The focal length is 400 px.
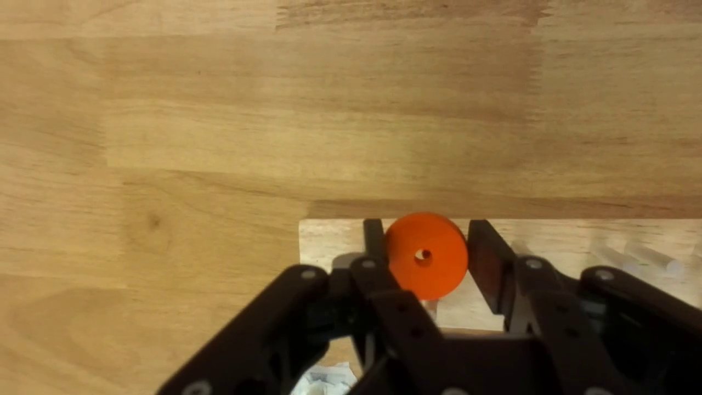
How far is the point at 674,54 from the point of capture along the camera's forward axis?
0.583 ft

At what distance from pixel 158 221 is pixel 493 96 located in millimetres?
202

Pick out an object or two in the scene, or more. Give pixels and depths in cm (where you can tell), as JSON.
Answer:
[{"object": "stand", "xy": [329, 233], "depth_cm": 21.7}, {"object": "orange ring", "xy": [430, 279]}]

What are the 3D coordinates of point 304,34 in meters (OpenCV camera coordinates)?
(-0.025, -0.088, 0.213)

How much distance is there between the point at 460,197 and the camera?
203mm

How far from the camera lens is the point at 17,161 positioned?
0.263 meters

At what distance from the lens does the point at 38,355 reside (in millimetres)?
274

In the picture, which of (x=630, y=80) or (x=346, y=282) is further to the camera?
(x=630, y=80)

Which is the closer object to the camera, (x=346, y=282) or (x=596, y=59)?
(x=346, y=282)

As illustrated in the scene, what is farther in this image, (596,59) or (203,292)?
(203,292)

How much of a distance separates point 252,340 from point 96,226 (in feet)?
0.701

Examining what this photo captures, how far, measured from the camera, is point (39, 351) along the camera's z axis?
0.274m

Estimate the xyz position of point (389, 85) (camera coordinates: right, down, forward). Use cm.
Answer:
(1.9, -5.9, 20.6)

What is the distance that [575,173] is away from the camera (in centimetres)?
19.1

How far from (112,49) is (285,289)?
0.697 feet

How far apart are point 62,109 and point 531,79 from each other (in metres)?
0.273

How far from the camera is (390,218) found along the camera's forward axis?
212 mm

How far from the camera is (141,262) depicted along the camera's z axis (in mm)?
249
